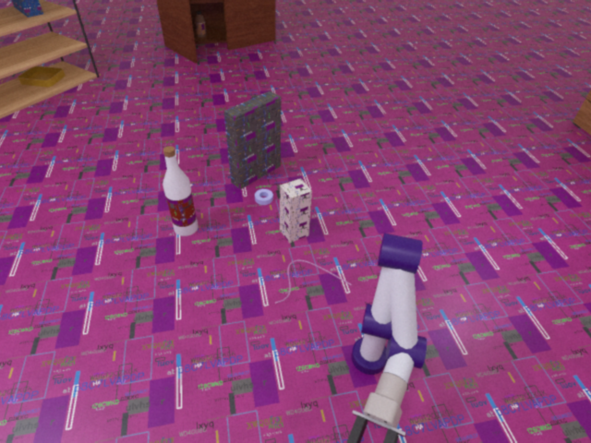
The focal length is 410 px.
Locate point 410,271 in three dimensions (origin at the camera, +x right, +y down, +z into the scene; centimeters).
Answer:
(21.5, 9.4, 76.4)

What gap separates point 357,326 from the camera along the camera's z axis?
42.12 inches

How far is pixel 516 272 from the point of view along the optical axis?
121.8 centimetres

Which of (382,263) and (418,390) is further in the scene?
(418,390)

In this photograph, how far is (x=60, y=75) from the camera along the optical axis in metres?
2.002

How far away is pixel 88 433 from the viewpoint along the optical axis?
860 millimetres

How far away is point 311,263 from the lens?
3.983ft

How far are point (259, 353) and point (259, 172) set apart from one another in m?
0.695

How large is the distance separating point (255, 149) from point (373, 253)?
533mm

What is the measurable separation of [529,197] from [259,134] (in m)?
0.984

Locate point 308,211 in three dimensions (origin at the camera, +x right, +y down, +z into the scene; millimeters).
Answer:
(40, -29, 1224)

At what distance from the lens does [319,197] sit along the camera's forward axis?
143.6 cm

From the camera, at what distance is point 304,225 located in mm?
1256

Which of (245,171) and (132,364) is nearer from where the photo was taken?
(132,364)

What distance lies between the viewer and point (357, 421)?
2.574 ft

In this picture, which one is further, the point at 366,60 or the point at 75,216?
the point at 366,60

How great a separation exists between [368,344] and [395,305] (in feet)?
0.544
